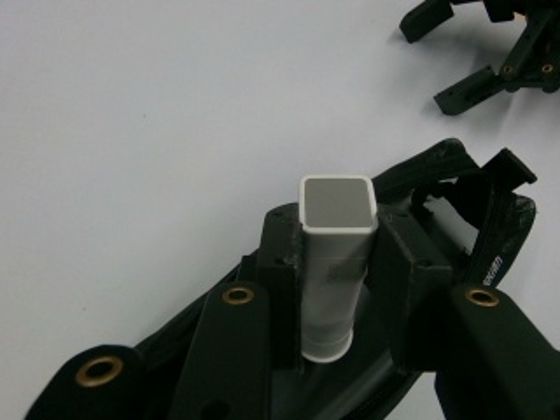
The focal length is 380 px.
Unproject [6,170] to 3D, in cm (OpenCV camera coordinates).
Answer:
(-16.3, -2.3, 23.5)

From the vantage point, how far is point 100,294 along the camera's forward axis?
19.9 centimetres

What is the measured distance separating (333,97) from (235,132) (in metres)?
0.078

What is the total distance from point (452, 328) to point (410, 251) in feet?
0.058

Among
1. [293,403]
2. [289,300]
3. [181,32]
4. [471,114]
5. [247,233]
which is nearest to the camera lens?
[289,300]

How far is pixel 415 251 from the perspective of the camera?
7.9cm

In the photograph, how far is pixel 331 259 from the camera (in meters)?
0.104

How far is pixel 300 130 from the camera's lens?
0.258m

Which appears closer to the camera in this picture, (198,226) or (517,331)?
(517,331)

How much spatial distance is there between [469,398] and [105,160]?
0.236m

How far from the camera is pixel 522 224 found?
0.528 ft

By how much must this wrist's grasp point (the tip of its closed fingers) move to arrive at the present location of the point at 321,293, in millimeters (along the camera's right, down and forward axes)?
(-4, 18, 3)

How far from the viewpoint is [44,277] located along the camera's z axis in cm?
20.3

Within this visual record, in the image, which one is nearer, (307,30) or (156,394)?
(156,394)

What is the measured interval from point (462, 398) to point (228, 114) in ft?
0.763

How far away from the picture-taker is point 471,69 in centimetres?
29.8

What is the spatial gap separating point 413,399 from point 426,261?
133 mm

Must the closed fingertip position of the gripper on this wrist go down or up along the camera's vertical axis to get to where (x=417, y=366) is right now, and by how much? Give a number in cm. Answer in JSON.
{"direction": "down", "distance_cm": 2.5}

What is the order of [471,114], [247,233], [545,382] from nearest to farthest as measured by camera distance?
[545,382] → [247,233] → [471,114]

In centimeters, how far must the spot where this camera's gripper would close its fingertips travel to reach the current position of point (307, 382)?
9.9

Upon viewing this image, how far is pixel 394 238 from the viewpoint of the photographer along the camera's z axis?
85 millimetres

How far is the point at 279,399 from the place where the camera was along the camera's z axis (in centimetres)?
17.5

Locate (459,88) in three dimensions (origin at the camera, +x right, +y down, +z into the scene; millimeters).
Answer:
(121, -82, 249)

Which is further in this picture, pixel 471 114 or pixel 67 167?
pixel 471 114

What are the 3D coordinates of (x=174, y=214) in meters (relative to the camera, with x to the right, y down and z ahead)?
(-0.061, 0.003, 0.223)

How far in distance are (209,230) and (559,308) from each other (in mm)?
200

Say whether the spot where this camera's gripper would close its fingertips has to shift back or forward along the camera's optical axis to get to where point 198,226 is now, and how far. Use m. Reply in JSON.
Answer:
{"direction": "forward", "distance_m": 0.107}
